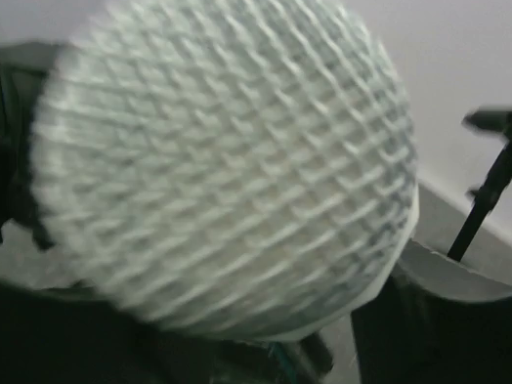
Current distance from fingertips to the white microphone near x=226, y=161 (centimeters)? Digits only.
8.6
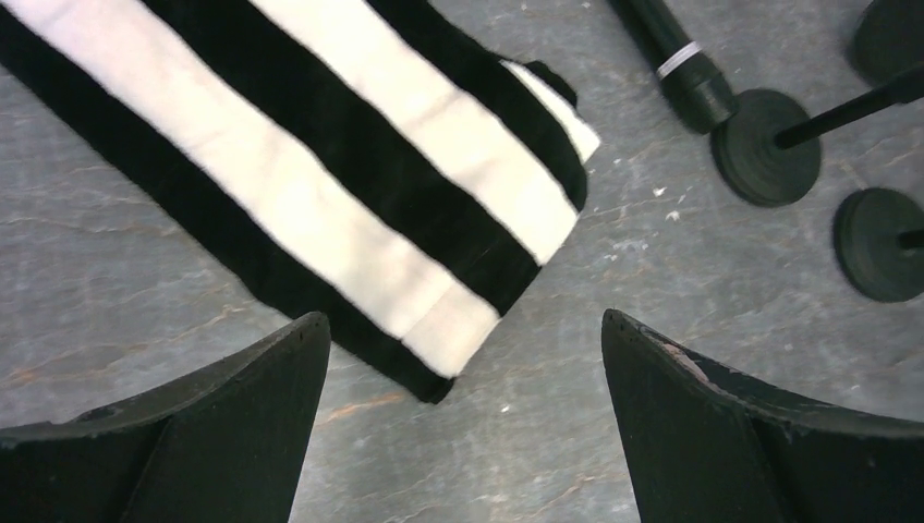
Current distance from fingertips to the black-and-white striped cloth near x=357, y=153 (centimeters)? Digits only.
21.2
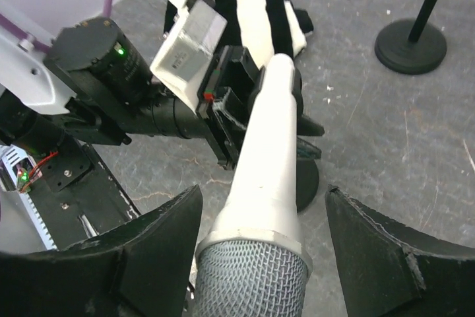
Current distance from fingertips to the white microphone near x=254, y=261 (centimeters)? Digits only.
5.5
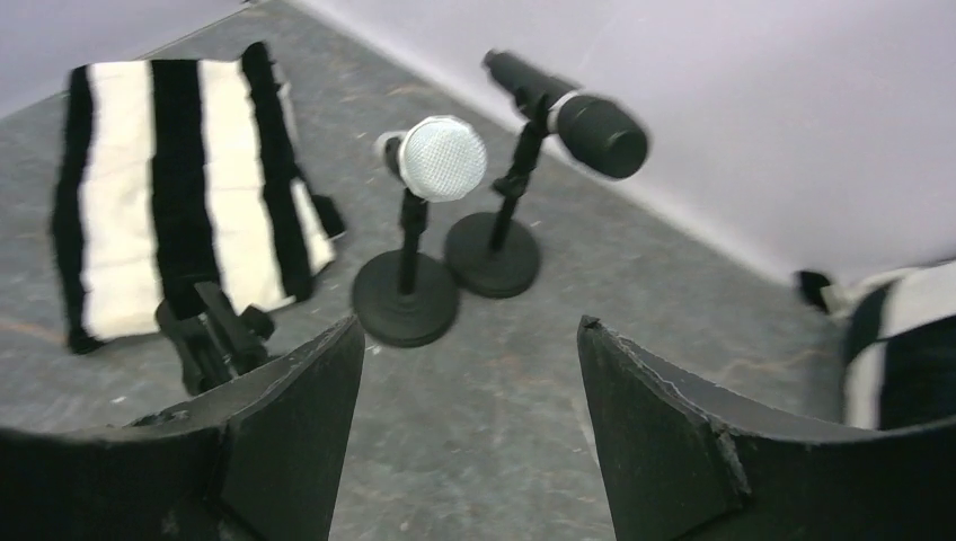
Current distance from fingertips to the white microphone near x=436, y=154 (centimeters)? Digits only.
14.8
